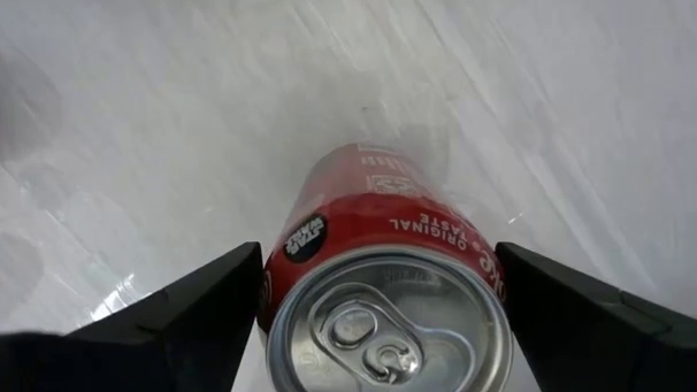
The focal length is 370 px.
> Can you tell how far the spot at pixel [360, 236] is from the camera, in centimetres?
I'd say 8.2 centimetres.
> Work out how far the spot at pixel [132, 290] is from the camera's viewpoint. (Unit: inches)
8.6 inches.
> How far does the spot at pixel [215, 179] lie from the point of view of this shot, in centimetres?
I'd estimate 20.2 centimetres.
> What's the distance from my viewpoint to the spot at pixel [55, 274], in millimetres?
It's 218 millimetres away.
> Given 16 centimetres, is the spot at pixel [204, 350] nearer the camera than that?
Yes
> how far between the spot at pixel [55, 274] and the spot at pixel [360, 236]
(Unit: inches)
Estimated: 8.8 inches.
